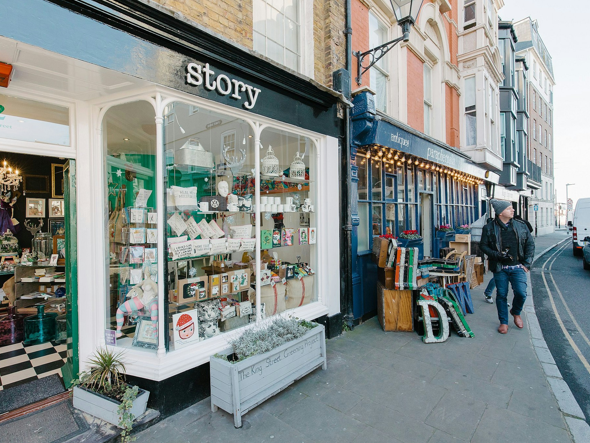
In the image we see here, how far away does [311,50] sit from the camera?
511cm

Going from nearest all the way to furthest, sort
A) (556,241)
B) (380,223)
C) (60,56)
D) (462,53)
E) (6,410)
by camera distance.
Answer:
(60,56)
(6,410)
(380,223)
(462,53)
(556,241)

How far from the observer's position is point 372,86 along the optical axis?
689cm

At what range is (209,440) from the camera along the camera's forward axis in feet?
9.02

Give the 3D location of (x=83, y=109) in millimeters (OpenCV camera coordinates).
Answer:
(-2137, -1123, 3257)

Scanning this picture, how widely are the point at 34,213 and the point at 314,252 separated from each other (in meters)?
6.44

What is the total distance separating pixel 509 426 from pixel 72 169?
188 inches

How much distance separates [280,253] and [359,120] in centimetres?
258

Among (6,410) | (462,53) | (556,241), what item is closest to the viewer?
(6,410)

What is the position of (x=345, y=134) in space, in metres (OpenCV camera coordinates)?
(0.83, -1.42, 5.38)

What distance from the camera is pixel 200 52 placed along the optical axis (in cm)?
325

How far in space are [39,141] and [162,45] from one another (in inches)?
57.9

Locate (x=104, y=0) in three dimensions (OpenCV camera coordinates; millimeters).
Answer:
(-1511, -1746, 2559)

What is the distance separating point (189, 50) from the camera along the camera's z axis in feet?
10.4

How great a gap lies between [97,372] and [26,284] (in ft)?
12.5

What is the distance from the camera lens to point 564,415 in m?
3.12

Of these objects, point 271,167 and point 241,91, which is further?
point 271,167

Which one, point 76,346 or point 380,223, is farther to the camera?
point 380,223

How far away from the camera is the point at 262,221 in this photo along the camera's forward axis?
443cm

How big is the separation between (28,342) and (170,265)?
318cm

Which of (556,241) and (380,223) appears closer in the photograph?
(380,223)

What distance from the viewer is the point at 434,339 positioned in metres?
4.82

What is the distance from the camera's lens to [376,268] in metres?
6.32
